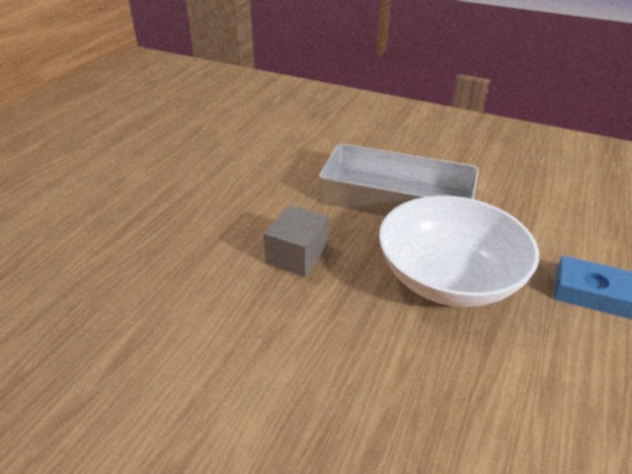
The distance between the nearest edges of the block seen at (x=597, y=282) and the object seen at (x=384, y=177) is 100 mm.
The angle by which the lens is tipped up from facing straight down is 51 deg.
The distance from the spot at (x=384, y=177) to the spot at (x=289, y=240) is 206 mm.
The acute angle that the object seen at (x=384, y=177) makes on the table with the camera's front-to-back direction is 72 deg.
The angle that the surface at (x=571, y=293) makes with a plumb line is 0 deg.
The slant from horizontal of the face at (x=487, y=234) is 53 deg.
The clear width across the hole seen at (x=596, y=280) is 22 mm.
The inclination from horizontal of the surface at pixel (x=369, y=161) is 90 deg.
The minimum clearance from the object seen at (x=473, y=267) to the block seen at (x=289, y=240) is 56 mm.
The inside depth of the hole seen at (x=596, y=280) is 7 mm.
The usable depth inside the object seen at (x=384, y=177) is 33 mm.
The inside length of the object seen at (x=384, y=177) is 167 mm.
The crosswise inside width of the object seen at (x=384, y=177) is 79 mm.
